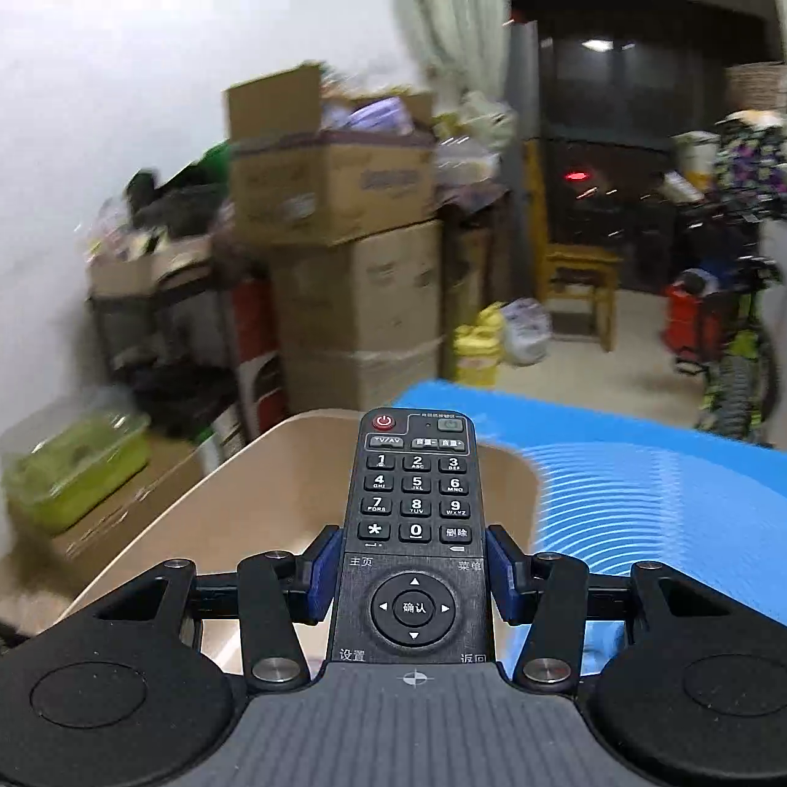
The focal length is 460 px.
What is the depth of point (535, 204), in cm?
177.3
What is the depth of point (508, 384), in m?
1.650
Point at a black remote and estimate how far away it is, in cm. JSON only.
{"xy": [411, 595], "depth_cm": 10.4}
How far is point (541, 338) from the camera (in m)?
1.776
